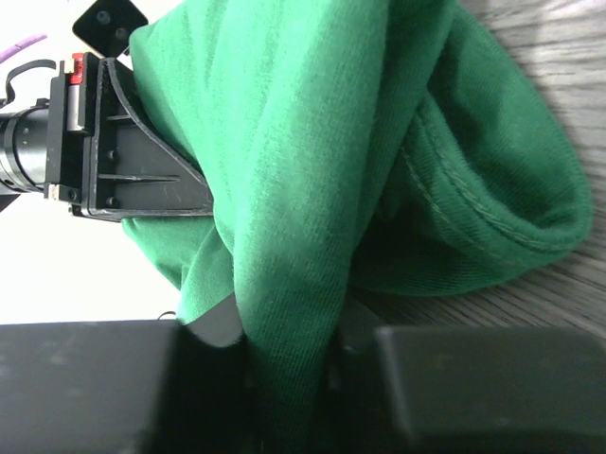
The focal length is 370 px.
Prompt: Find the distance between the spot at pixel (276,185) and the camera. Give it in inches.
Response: 3.4in

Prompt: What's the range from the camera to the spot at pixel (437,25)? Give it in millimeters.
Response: 86mm

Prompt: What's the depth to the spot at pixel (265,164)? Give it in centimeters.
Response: 8.8cm

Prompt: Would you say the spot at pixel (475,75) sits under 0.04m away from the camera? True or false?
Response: False

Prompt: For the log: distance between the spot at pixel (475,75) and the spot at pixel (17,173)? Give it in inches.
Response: 10.8in

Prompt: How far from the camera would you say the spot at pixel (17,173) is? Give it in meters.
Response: 0.240m

